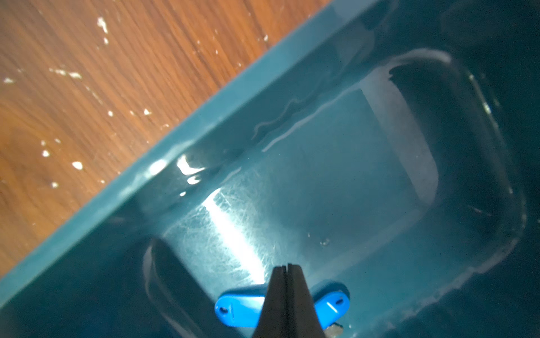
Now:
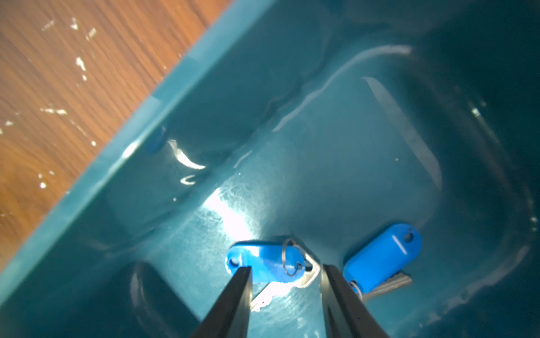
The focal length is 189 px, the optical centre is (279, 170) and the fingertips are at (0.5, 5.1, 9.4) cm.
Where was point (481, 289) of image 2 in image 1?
[450, 291]
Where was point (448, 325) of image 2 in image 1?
[422, 320]
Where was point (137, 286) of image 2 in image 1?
[150, 260]
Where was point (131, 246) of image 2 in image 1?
[149, 221]
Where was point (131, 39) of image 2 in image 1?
[164, 6]
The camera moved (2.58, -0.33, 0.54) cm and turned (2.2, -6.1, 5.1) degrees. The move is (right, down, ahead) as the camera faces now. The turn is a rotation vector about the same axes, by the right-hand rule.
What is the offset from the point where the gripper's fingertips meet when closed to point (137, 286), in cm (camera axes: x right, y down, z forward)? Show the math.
In image 1: (150, 260)
Lens distortion: small
Without the rotation = (150, 260) rotated by (-2.2, 6.1, -5.1) degrees = (184, 273)
Disparity in x = 184 - 137 = 47 px
Pixels from centre = 184 - 279 = -95 px
Depth = (focal length * move right - pixels from centre * move ahead) / disparity = (189 * 2.58 - (-95) * 0.54) / 47 = (487.62 - (-51.3)) / 47 = 538.92 / 47 = 11.5 cm
Right of the camera: about -8.7 cm
Down from the camera: about 6.6 cm
From the fingertips = (right, down, depth) - fingertips = (-8.7, 6.6, 11.5) - (0.5, 5.1, 9.4) = (-9.2, 1.5, 2.1) cm
Between the fingers? no
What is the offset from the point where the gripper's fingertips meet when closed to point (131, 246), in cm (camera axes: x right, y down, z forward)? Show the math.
In image 1: (149, 221)
Lens distortion: small
Without the rotation = (149, 221) rotated by (-2.2, 6.1, -5.1) degrees = (180, 235)
Disparity in x = 180 - 131 = 49 px
Pixels from centre = 180 - 279 = -99 px
Depth = (focal length * move right - pixels from centre * move ahead) / disparity = (189 * 2.58 - (-99) * 0.54) / 49 = (487.62 - (-53.46)) / 49 = 541.08 / 49 = 11.0 cm
Right of the camera: about -8.6 cm
Down from the camera: about 4.2 cm
From the fingertips = (right, down, depth) - fingertips = (-8.6, 4.2, 11.0) - (0.5, 5.1, 9.4) = (-9.1, -0.9, 1.6) cm
Between the fingers? no
